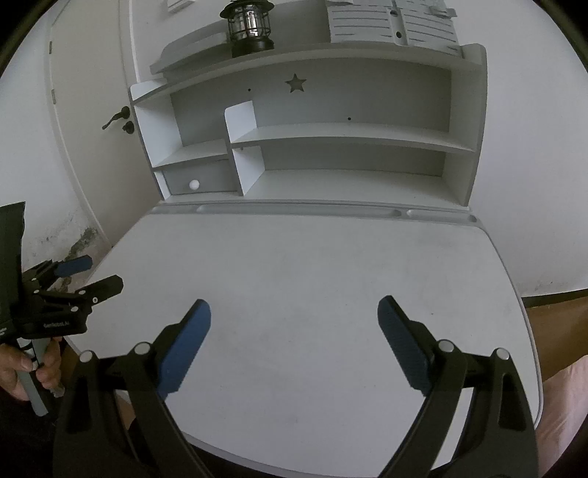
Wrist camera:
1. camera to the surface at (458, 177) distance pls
384 mm
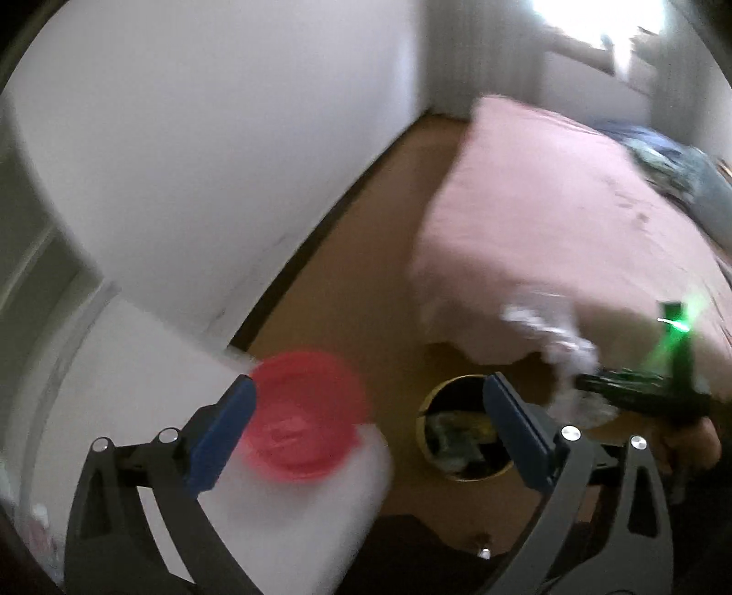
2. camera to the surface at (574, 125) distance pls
1233 mm
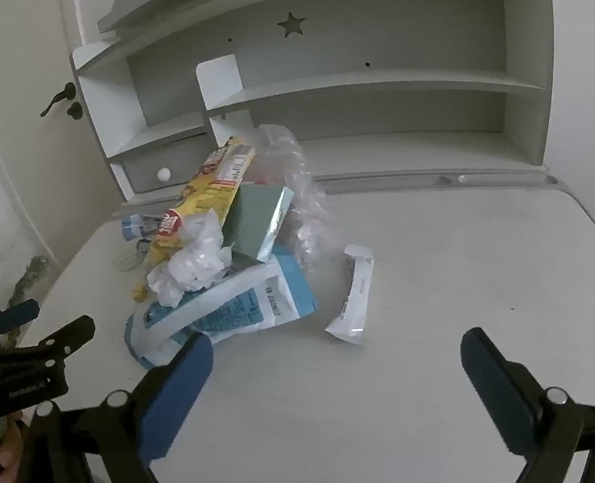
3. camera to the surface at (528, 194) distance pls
289 mm
